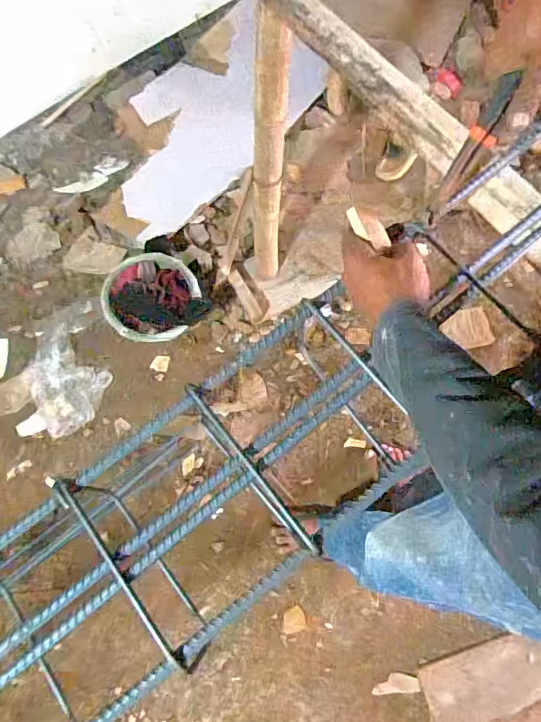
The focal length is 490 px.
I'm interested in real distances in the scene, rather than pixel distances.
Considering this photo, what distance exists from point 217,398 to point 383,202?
0.819m

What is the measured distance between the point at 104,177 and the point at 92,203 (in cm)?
11.2

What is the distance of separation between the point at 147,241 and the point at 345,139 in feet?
2.490

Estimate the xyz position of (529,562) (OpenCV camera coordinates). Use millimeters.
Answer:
(142, 111, 267)

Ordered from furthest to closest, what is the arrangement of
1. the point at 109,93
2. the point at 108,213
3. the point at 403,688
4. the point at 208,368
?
1. the point at 109,93
2. the point at 108,213
3. the point at 208,368
4. the point at 403,688

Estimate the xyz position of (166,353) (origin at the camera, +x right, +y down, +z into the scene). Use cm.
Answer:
(-29.5, -2.0, 137.8)

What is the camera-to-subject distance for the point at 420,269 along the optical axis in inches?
18.10

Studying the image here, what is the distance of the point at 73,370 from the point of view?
4.458ft

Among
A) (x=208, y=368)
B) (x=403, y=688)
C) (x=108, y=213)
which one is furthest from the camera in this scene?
(x=108, y=213)

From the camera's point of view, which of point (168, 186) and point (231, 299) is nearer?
point (231, 299)

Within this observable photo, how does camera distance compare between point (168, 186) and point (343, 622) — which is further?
point (168, 186)

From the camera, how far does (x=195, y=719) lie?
101.4 centimetres

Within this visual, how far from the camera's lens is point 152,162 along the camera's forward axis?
159.7 cm

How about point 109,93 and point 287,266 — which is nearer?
point 287,266

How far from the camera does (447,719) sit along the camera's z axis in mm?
981

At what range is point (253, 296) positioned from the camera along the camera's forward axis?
55.45 inches

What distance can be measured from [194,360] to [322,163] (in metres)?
0.772

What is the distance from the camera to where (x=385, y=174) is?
1529 mm

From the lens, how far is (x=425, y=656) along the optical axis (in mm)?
1056

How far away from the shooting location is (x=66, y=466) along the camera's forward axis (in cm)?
126.7

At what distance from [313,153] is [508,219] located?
1.149m

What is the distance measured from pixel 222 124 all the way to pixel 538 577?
5.658 ft

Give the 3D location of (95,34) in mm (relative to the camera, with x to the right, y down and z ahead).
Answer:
(-644, -1201, 1784)
